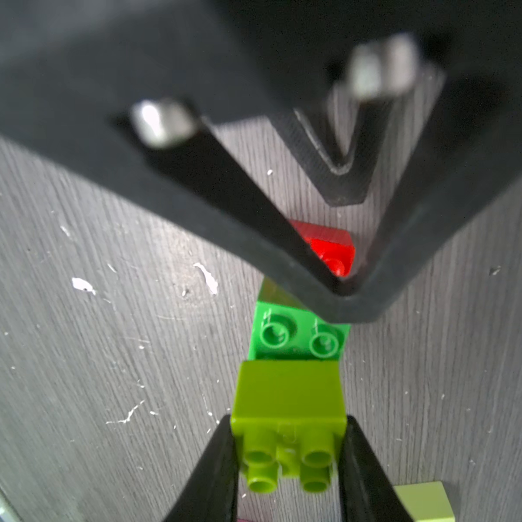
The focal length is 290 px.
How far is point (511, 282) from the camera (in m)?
0.13
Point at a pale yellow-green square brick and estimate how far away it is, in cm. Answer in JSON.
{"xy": [423, 497], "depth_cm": 17.5}
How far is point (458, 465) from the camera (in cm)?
17.4
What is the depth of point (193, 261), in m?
0.13
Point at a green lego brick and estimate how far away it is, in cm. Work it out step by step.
Position in the image: (289, 410)
Edges: (231, 426), (346, 426)
Apparent span = 346 − 231 = 115 px
Actual span ≈ 3.2 cm
Distance = focal length × actual span ÷ apparent span = 290 × 3.2 ÷ 115 = 8.1 cm
